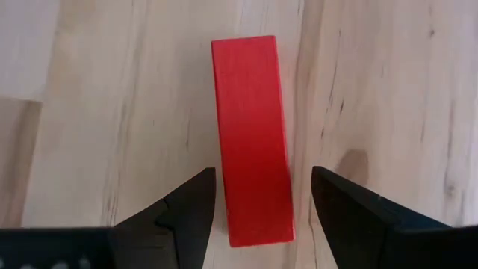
Question: Estimate the distance from the fingertips to the red bar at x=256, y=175. Measure in cm.
Answer: 1.2 cm.

